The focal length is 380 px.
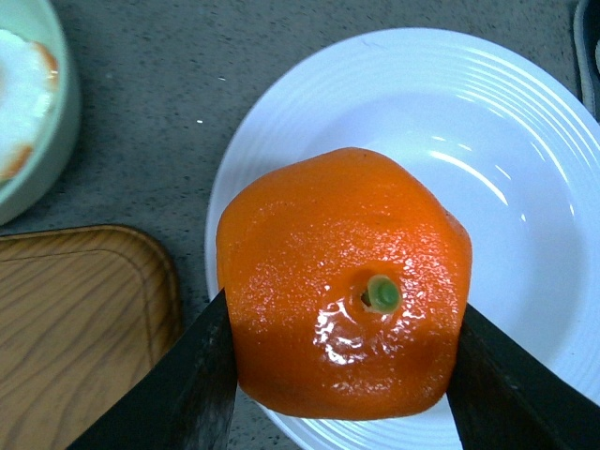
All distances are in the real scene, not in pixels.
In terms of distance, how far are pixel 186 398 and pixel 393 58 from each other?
18.7 centimetres

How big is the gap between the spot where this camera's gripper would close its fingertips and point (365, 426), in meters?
0.091

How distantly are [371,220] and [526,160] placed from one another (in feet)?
0.544

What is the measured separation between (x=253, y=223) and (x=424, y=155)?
0.150 meters

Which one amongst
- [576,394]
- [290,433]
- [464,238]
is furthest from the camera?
[290,433]

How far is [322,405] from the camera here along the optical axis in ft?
0.276

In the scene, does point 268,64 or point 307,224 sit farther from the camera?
point 268,64

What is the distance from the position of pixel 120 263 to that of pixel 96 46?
123mm

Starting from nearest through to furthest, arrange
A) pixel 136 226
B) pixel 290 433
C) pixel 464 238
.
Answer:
pixel 464 238, pixel 290 433, pixel 136 226

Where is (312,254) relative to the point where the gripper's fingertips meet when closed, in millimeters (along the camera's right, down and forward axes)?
(-7, -13, -20)

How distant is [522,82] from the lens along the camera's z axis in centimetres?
19.6

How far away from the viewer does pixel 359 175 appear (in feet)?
0.294

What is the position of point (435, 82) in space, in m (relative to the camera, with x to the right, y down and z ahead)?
(0.072, -0.078, 0.195)

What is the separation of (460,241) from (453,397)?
37mm

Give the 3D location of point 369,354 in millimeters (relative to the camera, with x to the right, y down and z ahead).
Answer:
(15, 27, 82)

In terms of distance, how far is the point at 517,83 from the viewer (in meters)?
0.197

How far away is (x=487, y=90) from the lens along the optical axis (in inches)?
7.80

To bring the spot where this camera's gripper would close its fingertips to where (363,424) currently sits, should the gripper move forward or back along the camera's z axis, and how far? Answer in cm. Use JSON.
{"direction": "forward", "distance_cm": 5.9}

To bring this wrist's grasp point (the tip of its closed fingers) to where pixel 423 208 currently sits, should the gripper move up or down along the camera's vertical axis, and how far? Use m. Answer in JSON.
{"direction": "up", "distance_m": 0.023}

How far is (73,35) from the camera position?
202mm

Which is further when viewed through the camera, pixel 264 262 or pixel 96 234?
pixel 96 234

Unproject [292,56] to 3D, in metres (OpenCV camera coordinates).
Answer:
(-0.004, -0.102, 0.219)

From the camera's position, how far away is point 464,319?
0.084 meters

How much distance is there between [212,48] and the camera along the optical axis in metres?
0.213

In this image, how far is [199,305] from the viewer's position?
7.40 inches

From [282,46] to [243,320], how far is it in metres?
0.187

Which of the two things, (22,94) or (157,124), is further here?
(157,124)
